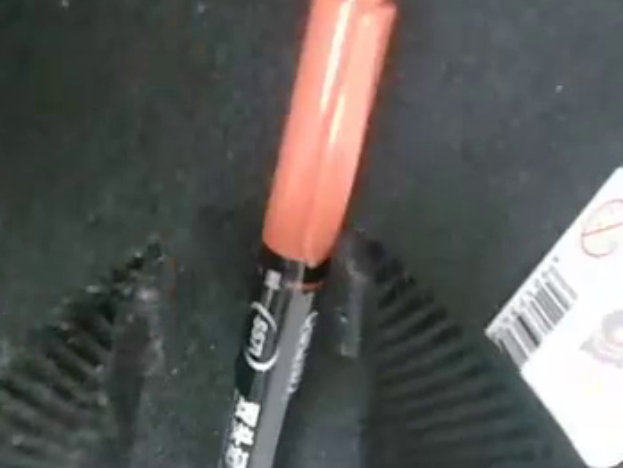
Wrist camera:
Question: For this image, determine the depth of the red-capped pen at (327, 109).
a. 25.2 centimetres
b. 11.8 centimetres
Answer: b

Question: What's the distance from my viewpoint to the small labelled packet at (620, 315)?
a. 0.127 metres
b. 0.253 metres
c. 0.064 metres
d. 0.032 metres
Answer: a

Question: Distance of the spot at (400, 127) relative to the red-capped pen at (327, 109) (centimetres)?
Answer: 1.5 centimetres

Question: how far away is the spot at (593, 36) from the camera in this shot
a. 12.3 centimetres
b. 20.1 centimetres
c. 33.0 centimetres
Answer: a

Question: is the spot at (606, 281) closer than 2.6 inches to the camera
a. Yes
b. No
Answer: b

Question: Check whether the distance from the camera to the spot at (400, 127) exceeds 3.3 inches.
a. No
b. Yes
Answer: b

